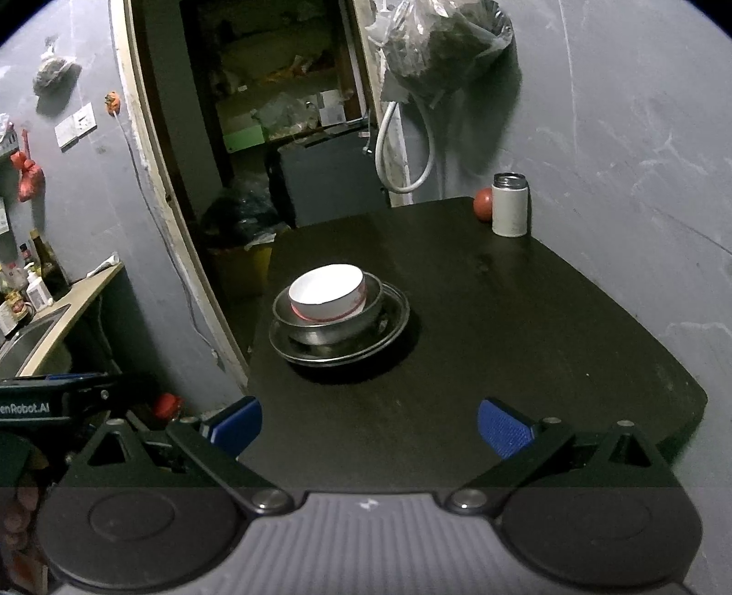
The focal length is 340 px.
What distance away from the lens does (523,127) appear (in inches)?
19.00

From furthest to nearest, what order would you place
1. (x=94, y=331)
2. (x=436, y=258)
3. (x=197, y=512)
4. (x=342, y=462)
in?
(x=94, y=331) → (x=436, y=258) → (x=342, y=462) → (x=197, y=512)

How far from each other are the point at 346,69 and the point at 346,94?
0.163 meters

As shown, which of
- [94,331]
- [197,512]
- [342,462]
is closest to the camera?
[197,512]

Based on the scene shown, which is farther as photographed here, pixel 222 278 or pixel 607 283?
pixel 222 278

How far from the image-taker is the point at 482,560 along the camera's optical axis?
0.036 m

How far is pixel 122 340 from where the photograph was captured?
105.6 centimetres

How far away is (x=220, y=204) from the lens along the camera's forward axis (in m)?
1.830

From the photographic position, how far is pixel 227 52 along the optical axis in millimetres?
1581

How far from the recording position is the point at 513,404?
0.277 m

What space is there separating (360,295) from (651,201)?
35.3 cm

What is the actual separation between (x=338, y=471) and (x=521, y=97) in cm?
58.7

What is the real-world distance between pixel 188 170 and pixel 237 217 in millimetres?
441

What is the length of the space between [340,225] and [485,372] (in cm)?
50.6

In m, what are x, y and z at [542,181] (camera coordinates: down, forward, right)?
(-0.195, 0.482, 0.287)

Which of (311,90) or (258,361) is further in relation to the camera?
(311,90)

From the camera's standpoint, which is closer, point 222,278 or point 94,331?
point 94,331

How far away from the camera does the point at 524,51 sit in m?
0.386

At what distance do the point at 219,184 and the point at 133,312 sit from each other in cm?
121.6

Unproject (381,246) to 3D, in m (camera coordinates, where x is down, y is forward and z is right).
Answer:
(-0.092, 0.606, 0.027)

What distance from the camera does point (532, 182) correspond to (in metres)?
0.511

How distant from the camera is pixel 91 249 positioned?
0.879m

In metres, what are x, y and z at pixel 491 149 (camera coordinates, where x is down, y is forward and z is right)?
(-0.308, 0.618, 0.255)
